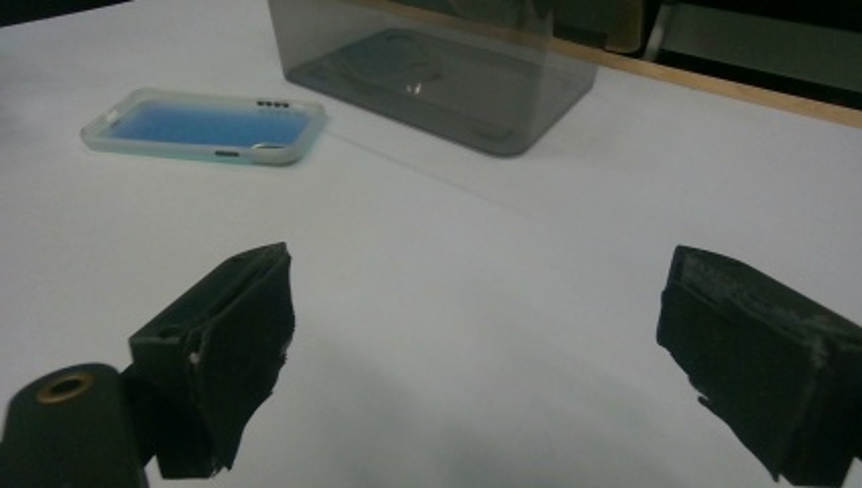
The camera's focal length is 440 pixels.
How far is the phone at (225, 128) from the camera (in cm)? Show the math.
Real size ≈ 15.7 cm
Endpoints: (99, 117), (314, 136)
Size in the image = √((314 − 99)² + (136 − 117)²) = 216 px
Depth = focal length × real size / size in the image = 440 × 15.7 / 216 = 32.0 cm
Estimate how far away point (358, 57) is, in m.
0.306
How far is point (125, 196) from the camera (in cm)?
25.3
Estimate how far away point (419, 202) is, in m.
0.254
